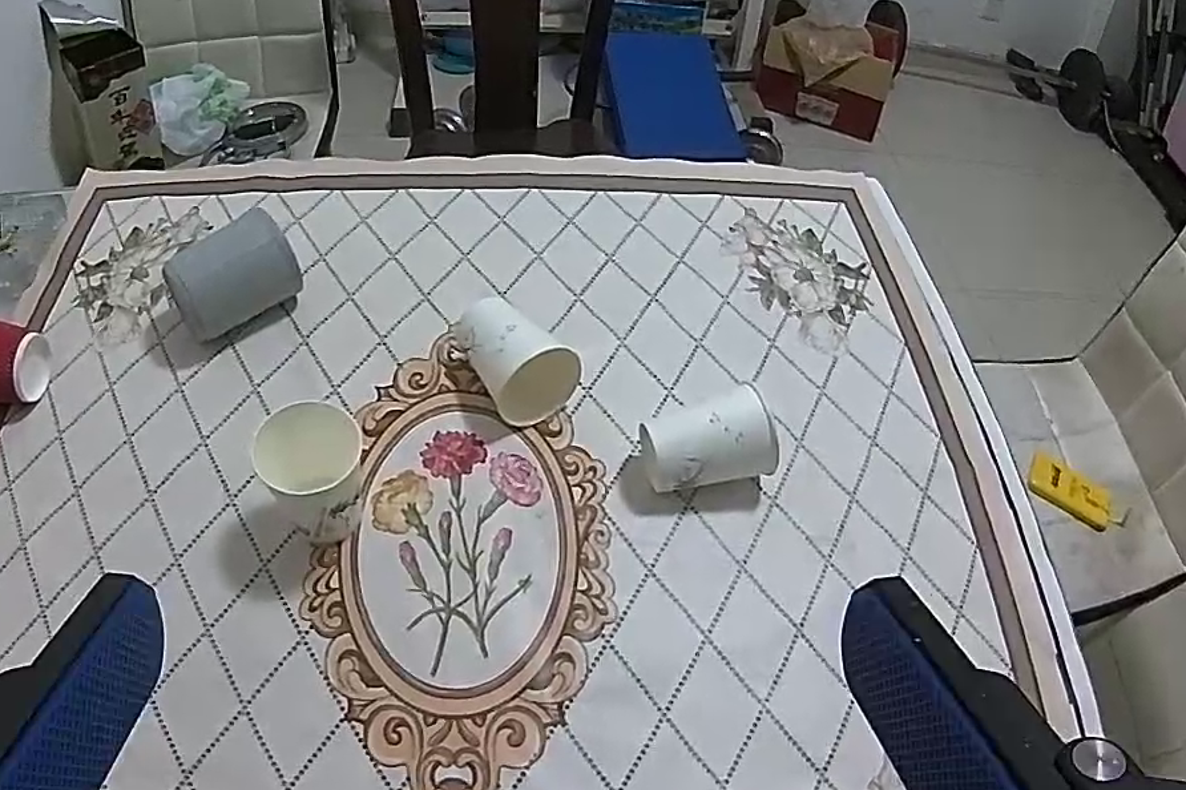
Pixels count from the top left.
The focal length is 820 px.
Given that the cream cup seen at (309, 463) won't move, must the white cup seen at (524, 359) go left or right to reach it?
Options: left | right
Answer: left
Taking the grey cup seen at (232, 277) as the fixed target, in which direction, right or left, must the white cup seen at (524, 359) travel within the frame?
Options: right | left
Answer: left
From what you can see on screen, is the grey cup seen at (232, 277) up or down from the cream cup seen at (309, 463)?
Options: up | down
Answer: up
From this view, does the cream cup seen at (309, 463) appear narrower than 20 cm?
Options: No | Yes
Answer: Yes
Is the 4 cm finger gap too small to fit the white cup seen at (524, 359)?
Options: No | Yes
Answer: Yes
